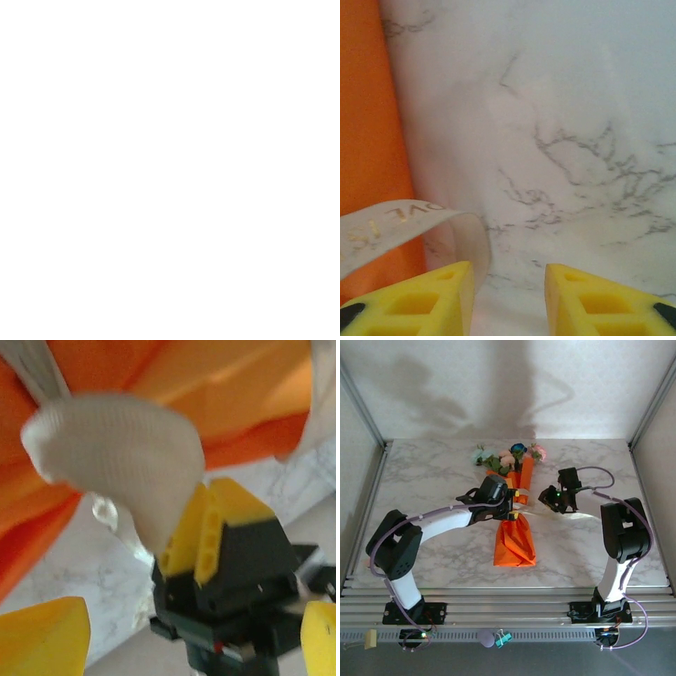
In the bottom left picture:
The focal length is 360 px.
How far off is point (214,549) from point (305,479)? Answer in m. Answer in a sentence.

The estimated distance from point (214,549) to point (305,479) is 0.339 meters.

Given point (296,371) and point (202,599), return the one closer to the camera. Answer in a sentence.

Of point (202,599) and point (296,371), the one nearer the lens is point (296,371).

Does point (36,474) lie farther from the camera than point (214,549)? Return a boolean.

false

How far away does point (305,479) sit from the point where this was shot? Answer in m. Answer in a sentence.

Point (305,479) lies at roughly 0.478 meters from the camera.

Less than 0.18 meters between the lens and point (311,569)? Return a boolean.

false

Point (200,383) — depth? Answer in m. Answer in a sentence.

From the lens, point (200,383) is about 0.084 meters away.

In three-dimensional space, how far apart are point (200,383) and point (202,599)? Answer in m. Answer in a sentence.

The actual distance between point (200,383) and point (202,599) is close to 0.130 meters.

